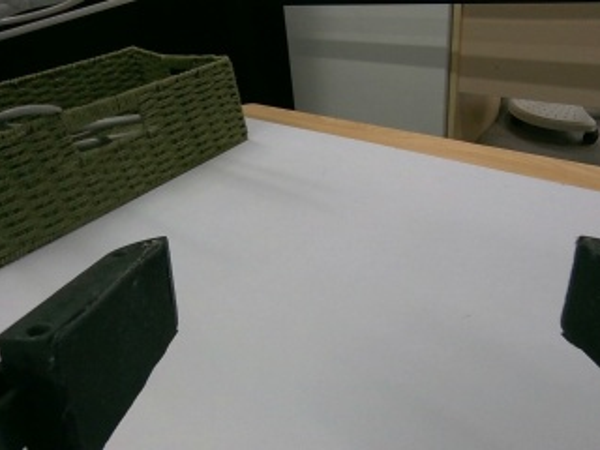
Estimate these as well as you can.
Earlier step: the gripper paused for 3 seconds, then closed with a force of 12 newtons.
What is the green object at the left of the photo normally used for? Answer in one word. Storage
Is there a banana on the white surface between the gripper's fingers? No, there is no banana there.
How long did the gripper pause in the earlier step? The gripper paused for 3 seconds.
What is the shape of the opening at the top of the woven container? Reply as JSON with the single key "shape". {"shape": "rectangular"}
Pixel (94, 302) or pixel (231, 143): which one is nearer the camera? pixel (94, 302)
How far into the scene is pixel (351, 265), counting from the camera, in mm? 354
